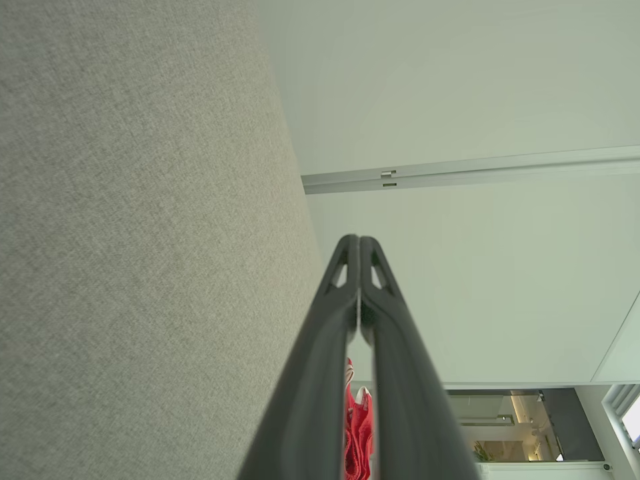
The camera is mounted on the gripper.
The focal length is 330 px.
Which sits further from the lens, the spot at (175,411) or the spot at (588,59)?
the spot at (588,59)

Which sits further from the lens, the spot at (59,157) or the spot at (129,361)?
the spot at (129,361)

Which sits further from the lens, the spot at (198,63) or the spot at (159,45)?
the spot at (198,63)

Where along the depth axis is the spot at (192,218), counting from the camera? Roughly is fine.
around 19 centimeters

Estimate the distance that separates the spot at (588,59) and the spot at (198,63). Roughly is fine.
around 61 centimeters

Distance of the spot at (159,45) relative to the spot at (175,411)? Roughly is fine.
around 20 centimeters

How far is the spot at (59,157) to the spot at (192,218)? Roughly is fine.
around 7 centimeters

